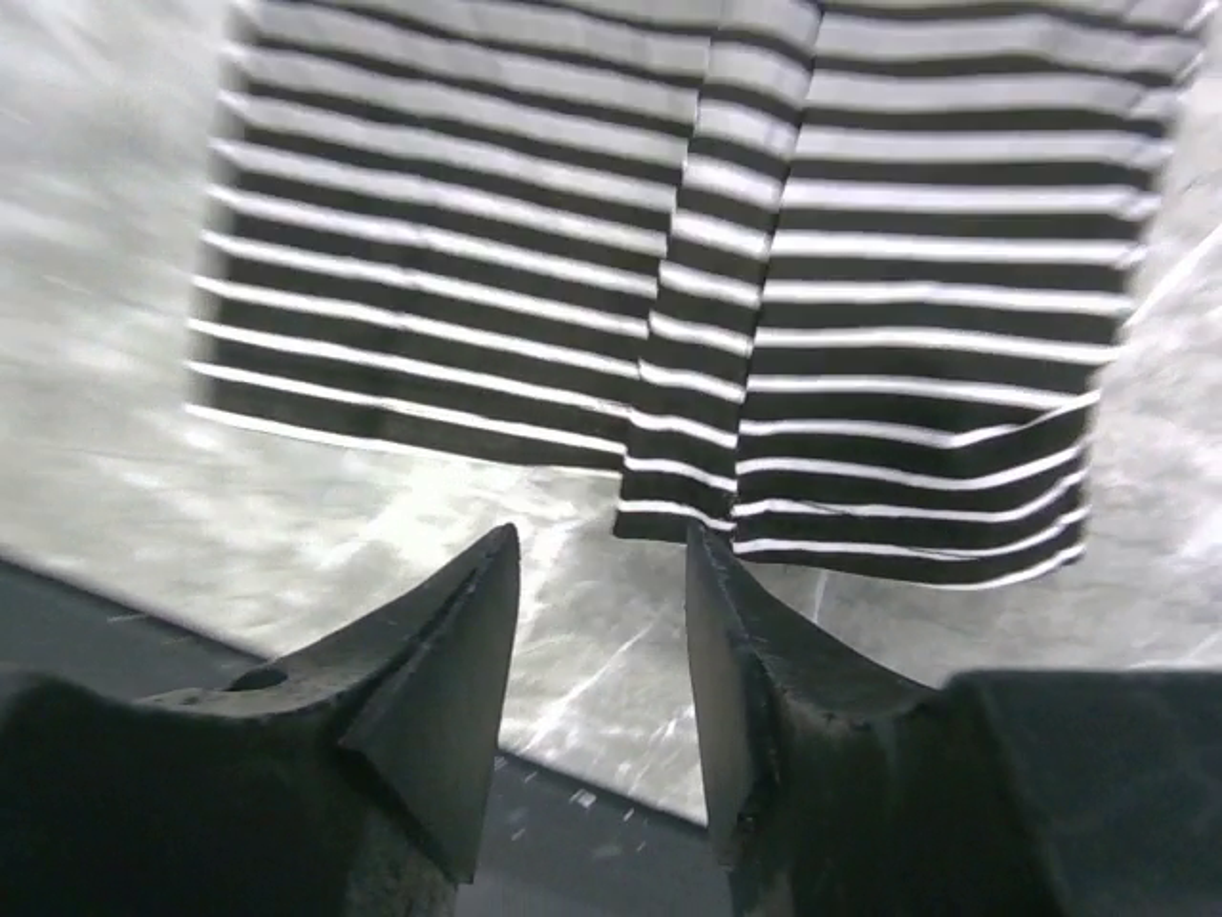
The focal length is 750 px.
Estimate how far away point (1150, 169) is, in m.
0.15
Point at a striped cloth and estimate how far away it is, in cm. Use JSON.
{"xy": [774, 262], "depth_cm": 15.2}
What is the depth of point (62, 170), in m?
0.18
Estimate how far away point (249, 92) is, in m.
0.18
